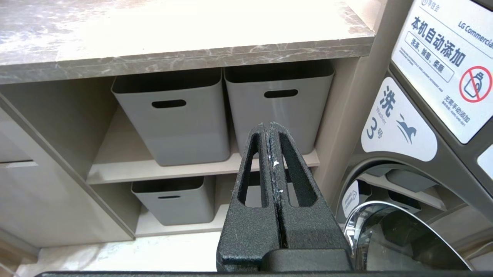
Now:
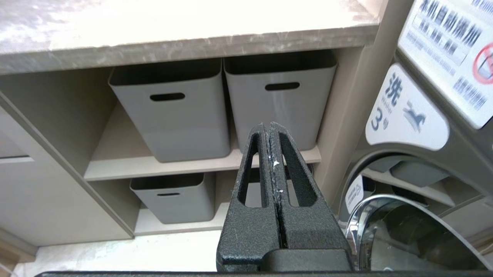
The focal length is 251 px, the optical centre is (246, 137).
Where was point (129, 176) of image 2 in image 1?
[130, 179]
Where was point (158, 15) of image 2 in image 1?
[161, 26]
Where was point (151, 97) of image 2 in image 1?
[153, 104]
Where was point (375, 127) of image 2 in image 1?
[370, 136]
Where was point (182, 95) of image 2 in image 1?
[184, 102]
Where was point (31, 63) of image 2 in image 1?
[38, 73]
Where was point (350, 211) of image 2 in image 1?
[347, 216]
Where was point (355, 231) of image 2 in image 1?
[351, 236]
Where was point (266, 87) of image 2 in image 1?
[265, 95]
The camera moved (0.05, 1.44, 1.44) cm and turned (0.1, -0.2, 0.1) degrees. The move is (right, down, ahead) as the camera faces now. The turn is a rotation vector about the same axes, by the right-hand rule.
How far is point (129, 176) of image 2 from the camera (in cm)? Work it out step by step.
In image 1: (130, 179)
Lens distortion: small
With the camera's turn undone = (130, 179) rotated by (-0.1, 0.2, -0.1) degrees = (131, 180)
Disparity in y = 180 - 176 = 4 px, too small to triangulate
Depth ≈ 74.2 cm
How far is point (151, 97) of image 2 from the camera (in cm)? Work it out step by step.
In image 1: (153, 104)
Lens distortion: small
With the camera's turn undone = (153, 104) rotated by (-0.1, 0.2, -0.1) degrees = (154, 105)
Disparity in y = 105 - 97 = 8 px, too small to triangulate
Depth ≈ 57.2 cm
